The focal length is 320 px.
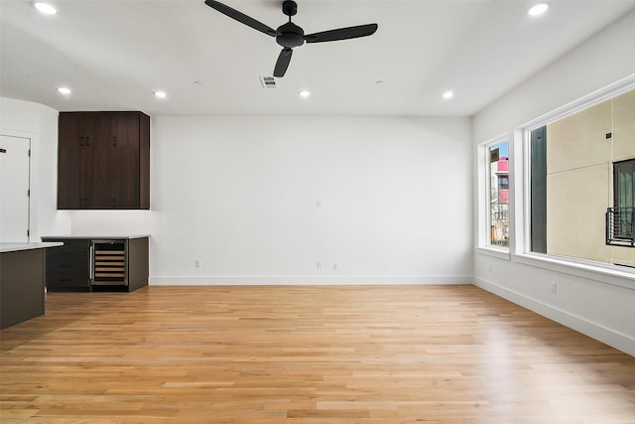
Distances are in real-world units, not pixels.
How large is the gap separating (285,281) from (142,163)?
3089 mm

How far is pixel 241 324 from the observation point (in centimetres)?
342

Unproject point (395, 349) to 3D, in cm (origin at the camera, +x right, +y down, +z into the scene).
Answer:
(68, 119, 274)

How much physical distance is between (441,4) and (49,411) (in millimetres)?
3921

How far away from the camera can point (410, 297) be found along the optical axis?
455 centimetres

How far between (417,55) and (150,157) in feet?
14.9

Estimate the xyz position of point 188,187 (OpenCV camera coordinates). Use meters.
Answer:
(-2.24, -0.43, 5.46)

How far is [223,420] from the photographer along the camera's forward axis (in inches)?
70.2

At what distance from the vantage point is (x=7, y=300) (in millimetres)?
3299

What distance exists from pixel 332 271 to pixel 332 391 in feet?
11.1

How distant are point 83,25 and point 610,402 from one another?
4.91 m

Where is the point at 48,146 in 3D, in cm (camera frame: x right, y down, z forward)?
(-432, -105, 507)

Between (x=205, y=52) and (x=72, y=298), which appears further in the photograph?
(x=72, y=298)

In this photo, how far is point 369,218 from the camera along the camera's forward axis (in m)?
5.48

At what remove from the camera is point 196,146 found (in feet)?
18.0

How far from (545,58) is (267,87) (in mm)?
3234

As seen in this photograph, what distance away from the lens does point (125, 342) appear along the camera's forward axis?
9.63 feet

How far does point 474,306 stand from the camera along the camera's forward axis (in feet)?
13.3

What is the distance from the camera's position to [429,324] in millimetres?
3393

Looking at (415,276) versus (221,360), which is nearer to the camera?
(221,360)

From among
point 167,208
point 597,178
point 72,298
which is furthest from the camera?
point 167,208

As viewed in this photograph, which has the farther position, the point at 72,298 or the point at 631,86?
the point at 72,298

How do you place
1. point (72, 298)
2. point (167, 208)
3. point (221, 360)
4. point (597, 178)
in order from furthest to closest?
point (167, 208)
point (72, 298)
point (597, 178)
point (221, 360)
